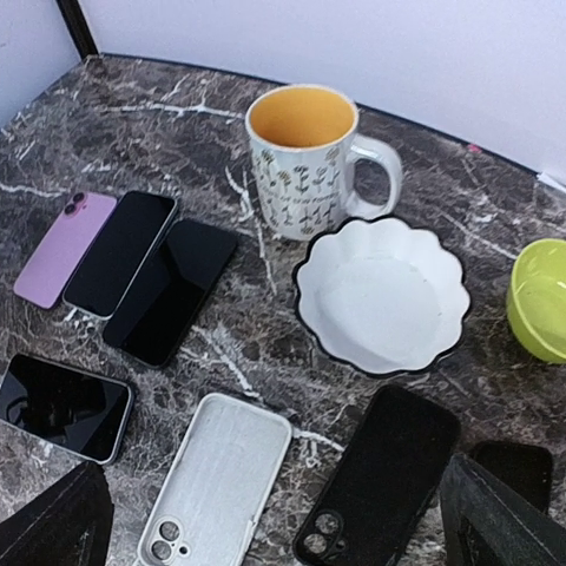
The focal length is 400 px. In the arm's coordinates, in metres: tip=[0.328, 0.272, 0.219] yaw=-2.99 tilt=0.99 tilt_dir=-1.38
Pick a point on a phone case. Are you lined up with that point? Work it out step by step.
Phone case: at (209, 506)
Where the gripper would land if it went straight down: (294, 497)
Error right in the picture ≈ -0.064 m
Error up in the picture ≈ -0.008 m
Picture right, in the arm's axes = (cos(yaw), sin(yaw)) = (cos(-2.99), sin(-2.99)) = (-0.989, -0.151)
Picture up, in the arm's axes = (-sin(yaw), cos(yaw)) = (0.151, -0.989)
Move = error right × picture right + error up × picture up = -0.064 × (-0.989, -0.151) + (-0.008) × (0.151, -0.989) = (0.062, 0.018) m
New position = tip + move = (0.328, 0.272) + (0.062, 0.018) = (0.390, 0.290) m
Length of the move = √(0.062² + 0.018²) = 0.065 m
Lined up (within 0.02 m)? 0.065 ≥ 0.02, so no
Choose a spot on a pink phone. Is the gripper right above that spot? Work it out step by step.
Pink phone: at (48, 268)
Where the gripper would land if it went straight down: (294, 497)
Error right in the picture ≈ -0.256 m
Error up in the picture ≈ 0.208 m
Picture right, in the arm's axes = (cos(yaw), sin(yaw)) = (cos(-2.99), sin(-2.99)) = (-0.989, -0.151)
Picture up, in the arm's axes = (-sin(yaw), cos(yaw)) = (0.151, -0.989)
Move = error right × picture right + error up × picture up = -0.256 × (-0.989, -0.151) + 0.208 × (0.151, -0.989) = (0.285, -0.167) m
New position = tip + move = (0.328, 0.272) + (0.285, -0.167) = (0.613, 0.105) m
Length of the move = √(0.285² + (-0.167)²) = 0.330 m
Lined up (within 0.02 m)? 0.330 ≥ 0.02, so no
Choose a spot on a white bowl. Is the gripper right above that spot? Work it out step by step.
White bowl: at (382, 295)
Where the gripper would land if it went straight down: (294, 497)
Error right in the picture ≈ 0.078 m
Error up in the picture ≈ 0.160 m
Picture right, in the arm's axes = (cos(yaw), sin(yaw)) = (cos(-2.99), sin(-2.99)) = (-0.989, -0.151)
Picture up, in the arm's axes = (-sin(yaw), cos(yaw)) = (0.151, -0.989)
Move = error right × picture right + error up × picture up = 0.078 × (-0.989, -0.151) + 0.160 × (0.151, -0.989) = (-0.053, -0.170) m
New position = tip + move = (0.328, 0.272) + (-0.053, -0.170) = (0.275, 0.102) m
Length of the move = √((-0.053)² + (-0.170)²) = 0.178 m
Lined up (within 0.02 m)? 0.178 ≥ 0.02, so no
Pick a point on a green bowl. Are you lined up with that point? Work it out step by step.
Green bowl: at (563, 300)
Where the gripper would land if it went straight down: (294, 497)
Error right in the picture ≈ 0.256 m
Error up in the picture ≈ 0.143 m
Picture right, in the arm's axes = (cos(yaw), sin(yaw)) = (cos(-2.99), sin(-2.99)) = (-0.989, -0.151)
Picture up, in the arm's axes = (-sin(yaw), cos(yaw)) = (0.151, -0.989)
Move = error right × picture right + error up × picture up = 0.256 × (-0.989, -0.151) + 0.143 × (0.151, -0.989) = (-0.232, -0.180) m
New position = tip + move = (0.328, 0.272) + (-0.232, -0.180) = (0.096, 0.092) m
Length of the move = √((-0.232)² + (-0.180)²) = 0.294 m
Lined up (within 0.02 m)? 0.294 ≥ 0.02, so no
